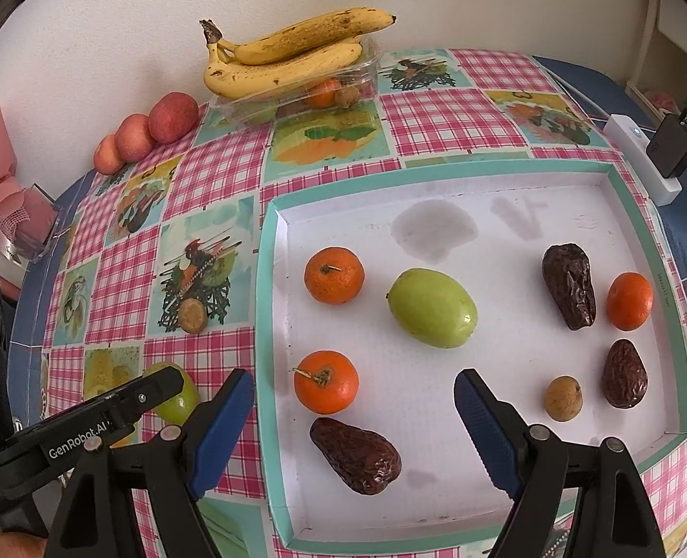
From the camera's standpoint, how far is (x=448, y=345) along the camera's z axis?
0.491ft

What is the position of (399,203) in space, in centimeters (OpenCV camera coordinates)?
(4.2, -5.7, 21.5)

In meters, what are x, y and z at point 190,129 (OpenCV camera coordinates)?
(-0.224, -0.221, 0.350)

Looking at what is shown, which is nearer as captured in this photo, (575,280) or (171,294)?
(575,280)

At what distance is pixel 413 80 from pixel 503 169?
0.199 meters

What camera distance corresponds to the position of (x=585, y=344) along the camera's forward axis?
0.477 ft

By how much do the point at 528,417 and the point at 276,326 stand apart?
17.3 cm

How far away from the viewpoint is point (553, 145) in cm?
20.6

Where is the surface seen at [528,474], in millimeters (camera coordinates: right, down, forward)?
(47, 49, 52)

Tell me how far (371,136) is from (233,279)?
0.176m

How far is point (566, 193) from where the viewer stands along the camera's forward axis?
0.189 metres

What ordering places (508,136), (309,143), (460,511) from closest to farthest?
(460,511), (508,136), (309,143)

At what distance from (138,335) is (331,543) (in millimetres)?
239

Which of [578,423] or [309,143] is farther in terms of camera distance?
[309,143]

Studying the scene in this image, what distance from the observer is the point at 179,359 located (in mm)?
208

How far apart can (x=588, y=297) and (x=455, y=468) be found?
13.4 centimetres

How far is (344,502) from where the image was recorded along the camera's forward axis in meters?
0.143

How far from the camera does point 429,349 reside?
0.559ft

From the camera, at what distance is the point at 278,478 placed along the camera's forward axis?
0.459 feet

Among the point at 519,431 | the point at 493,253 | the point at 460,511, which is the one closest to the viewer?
the point at 519,431

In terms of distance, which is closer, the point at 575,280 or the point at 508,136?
the point at 575,280

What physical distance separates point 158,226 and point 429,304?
0.284 metres

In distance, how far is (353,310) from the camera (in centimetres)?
19.1
